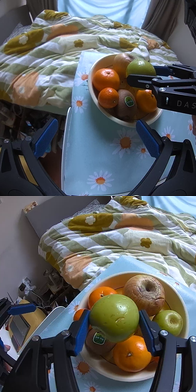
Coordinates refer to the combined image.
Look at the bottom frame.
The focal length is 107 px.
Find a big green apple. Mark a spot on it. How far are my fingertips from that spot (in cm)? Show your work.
Where the fingertips would meet: pixel (114, 314), depth ≈ 12.9 cm
Big green apple: pixel (115, 318), depth ≈ 9.3 cm
Forward = object depth − fingertip depth = 9.3 − 12.9 = -3.6 cm
Right of the fingertips ≈ 0.0 cm
Down from the fingertips ≈ -0.6 cm
Distance = √(forward² + right² + down²) = √((-3.6)² + 0.0² + (-0.6)²) = 3.6 cm
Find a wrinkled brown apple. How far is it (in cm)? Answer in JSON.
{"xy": [145, 294], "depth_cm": 14.5}
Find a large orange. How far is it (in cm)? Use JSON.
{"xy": [131, 354], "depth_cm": 11.4}
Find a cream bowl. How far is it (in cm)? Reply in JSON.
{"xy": [182, 303], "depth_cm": 15.6}
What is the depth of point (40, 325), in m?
0.171
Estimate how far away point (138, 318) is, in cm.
10.3
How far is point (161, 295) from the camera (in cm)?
14.8
